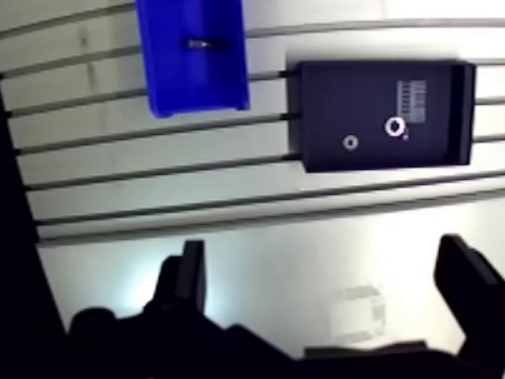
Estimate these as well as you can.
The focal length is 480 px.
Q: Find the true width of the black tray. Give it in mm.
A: 132 millimetres
